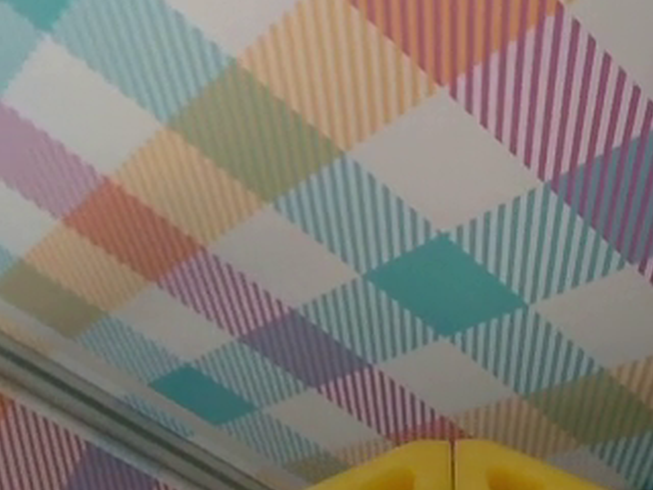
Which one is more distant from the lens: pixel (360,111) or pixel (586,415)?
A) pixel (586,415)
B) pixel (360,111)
A
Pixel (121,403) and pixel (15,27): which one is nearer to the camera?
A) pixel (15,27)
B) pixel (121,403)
A
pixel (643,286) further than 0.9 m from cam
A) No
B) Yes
A
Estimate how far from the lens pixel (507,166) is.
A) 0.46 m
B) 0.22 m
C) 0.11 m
A
